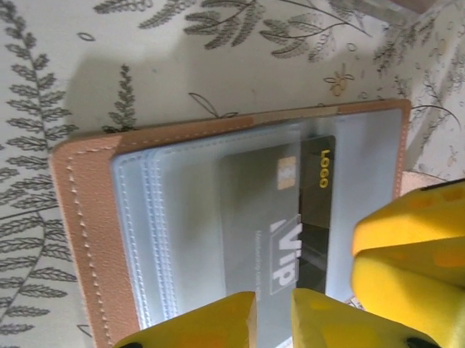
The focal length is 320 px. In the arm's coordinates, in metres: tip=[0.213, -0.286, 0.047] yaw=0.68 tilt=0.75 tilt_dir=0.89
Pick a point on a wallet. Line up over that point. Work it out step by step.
Wallet: at (84, 238)
Going straight down, the gripper lands at: (232, 277)
Gap right in the image ≈ -0.040 m
Gap up in the image ≈ 0.026 m
Image right, in the arm's axes = (cos(yaw), sin(yaw)) = (cos(0.68), sin(0.68)) = (0.778, 0.629)
Image up, in the arm's axes = (-sin(yaw), cos(yaw)) = (-0.629, 0.778)
Move = gap right * image right + gap up * image up = -0.040 * (0.778, 0.629) + 0.026 * (-0.629, 0.778) = (-0.047, -0.005) m
Target = tip + move = (0.213, -0.286) + (-0.047, -0.005) = (0.166, -0.291) m
Distance to move = sqrt((-0.047)^2 + (-0.005)^2) = 0.047 m
Lined up before the move (within 0.02 m)? 0.047 >= 0.02, so no
